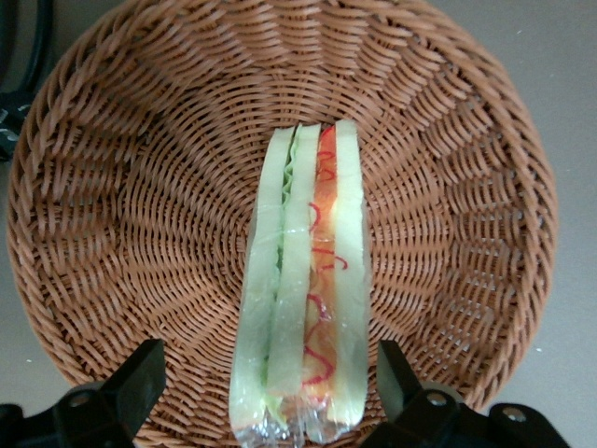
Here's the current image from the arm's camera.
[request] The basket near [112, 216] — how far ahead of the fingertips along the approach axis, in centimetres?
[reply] 7.9
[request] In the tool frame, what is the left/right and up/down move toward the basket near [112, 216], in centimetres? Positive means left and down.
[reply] 10.9, -4.8
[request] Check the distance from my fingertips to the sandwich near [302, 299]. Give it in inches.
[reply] 1.3
